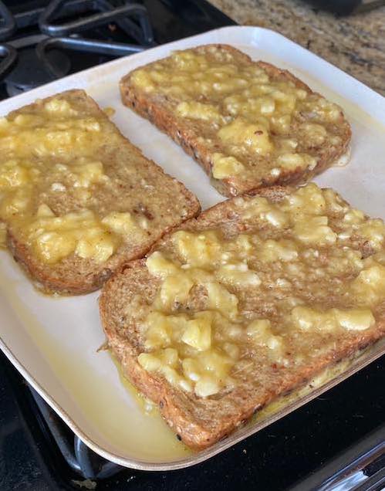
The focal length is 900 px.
### Figure out the length of the bread slice at pixel (x=239, y=117). Answer in centimeters.
12.4 cm

### Length of the whole grain bread at pixel (x=207, y=130) (longest side)? Answer in centimeters.
12.4 cm

### At what distance from the camera does the bread slice at pixel (x=239, y=117) appear? Answer in centimeters.
47.0 cm

